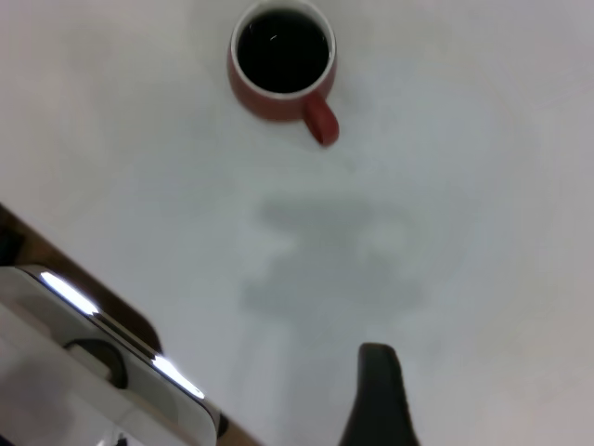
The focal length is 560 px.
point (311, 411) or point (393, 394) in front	point (393, 394)
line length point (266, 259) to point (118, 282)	141 millimetres
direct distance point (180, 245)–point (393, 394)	457 millimetres
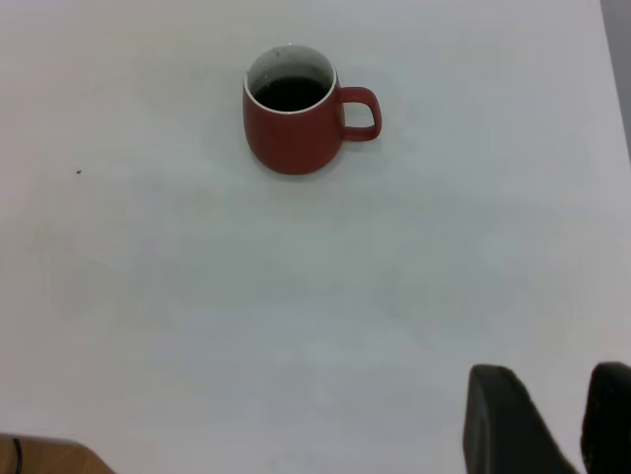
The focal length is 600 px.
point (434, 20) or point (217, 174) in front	point (217, 174)
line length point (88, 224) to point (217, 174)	128 millimetres
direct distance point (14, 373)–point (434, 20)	558 millimetres
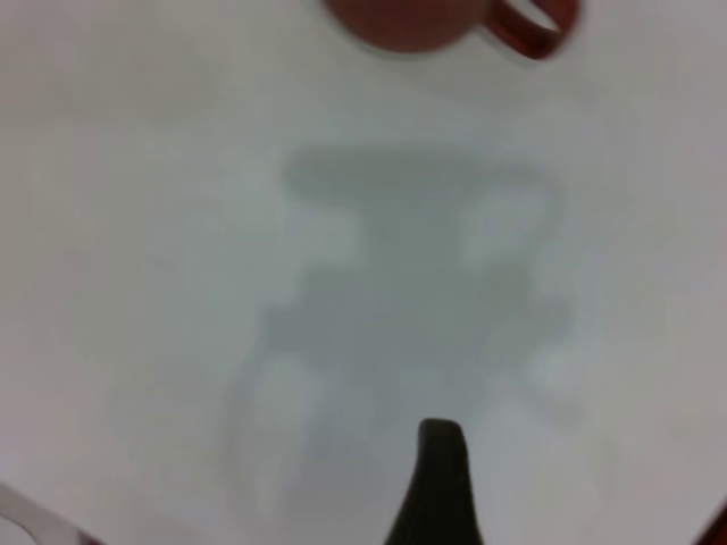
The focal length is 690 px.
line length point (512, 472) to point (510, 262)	118 millimetres
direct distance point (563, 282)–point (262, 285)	164 millimetres
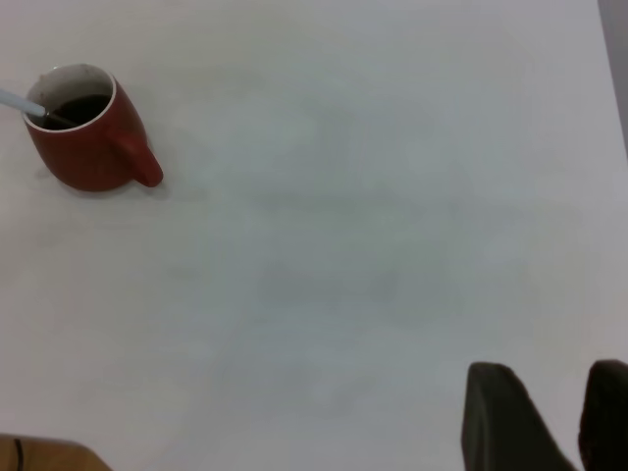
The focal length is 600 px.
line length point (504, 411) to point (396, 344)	405 millimetres
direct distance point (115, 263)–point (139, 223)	45 millimetres
